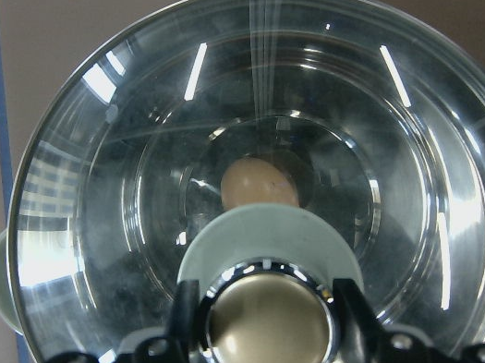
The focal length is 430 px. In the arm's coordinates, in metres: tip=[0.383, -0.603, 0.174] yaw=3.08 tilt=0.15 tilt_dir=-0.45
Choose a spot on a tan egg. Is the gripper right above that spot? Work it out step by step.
Tan egg: pixel (250, 180)
Going straight down, the gripper lands at: (265, 303)
Error right in the image ≈ -0.015 m
Error up in the image ≈ 0.035 m
Image right, in the arm's axes = (cos(yaw), sin(yaw)) = (cos(3.08), sin(3.08)) = (-0.998, 0.062)
Image up, in the arm's axes = (-sin(yaw), cos(yaw)) = (-0.062, -0.998)
Move = error right · image right + error up · image up = -0.015 · (-0.998, 0.062) + 0.035 · (-0.062, -0.998) = (0.013, -0.036) m
Goal = tip + move = (0.383, -0.603) + (0.013, -0.036) = (0.396, -0.639) m
Distance to move = √(0.013² + (-0.036)²) = 0.038 m
Lined up (within 0.02 m)? 0.038 ≥ 0.02, so no
